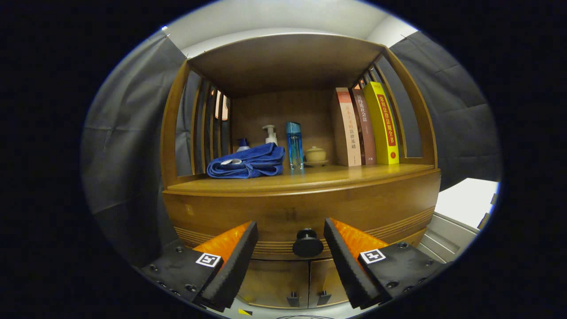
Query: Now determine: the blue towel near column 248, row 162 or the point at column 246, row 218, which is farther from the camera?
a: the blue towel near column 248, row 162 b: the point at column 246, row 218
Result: a
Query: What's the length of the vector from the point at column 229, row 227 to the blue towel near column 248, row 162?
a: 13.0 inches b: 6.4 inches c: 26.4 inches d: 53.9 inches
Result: b
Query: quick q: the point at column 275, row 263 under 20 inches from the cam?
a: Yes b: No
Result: a
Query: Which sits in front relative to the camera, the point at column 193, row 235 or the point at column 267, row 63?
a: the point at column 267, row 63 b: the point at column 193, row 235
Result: b
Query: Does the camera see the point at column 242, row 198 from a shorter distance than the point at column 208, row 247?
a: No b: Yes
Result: a
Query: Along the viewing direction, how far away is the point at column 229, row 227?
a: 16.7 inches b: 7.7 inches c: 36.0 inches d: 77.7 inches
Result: b
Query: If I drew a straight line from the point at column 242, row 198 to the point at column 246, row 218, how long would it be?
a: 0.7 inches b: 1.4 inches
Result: b
